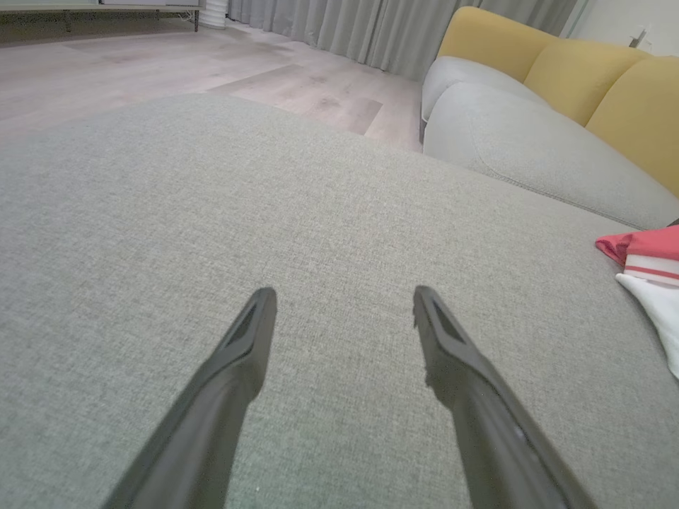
**Question:** the depth at the point at (x=593, y=365), in cm?
**Answer:** 19.2 centimetres

**Question:** Which is nearer to us in this shot, the point at (x=283, y=252) or the point at (x=182, y=421)?
**Answer:** the point at (x=182, y=421)

**Question:** distance from camera to the point at (x=287, y=197), in cm?
**Answer:** 25.4 centimetres

**Question:** When you look at this photo, can you tell me which of the two, the point at (x=439, y=69) or the point at (x=461, y=172), is positioned farther away from the camera that took it?
**Answer:** the point at (x=439, y=69)

**Question:** Work out how far the point at (x=491, y=92) is from the camera's viewpoint. Give it in cm.
**Answer:** 119.8 centimetres

**Question:** Measure how far the point at (x=287, y=197) and the point at (x=439, y=69) are from each other. Give it in cm.
**Answer:** 207.6 centimetres

